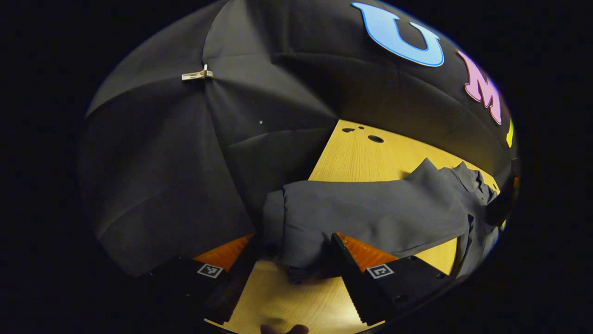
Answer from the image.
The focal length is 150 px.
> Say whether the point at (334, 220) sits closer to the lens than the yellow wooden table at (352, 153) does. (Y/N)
Y
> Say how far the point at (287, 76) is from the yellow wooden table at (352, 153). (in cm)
35.5 centimeters
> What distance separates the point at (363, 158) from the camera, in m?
0.315 meters
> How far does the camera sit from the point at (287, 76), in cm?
39.8 centimeters
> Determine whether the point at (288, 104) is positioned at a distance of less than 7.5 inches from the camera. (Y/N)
N
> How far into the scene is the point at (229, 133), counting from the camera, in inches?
16.9 inches
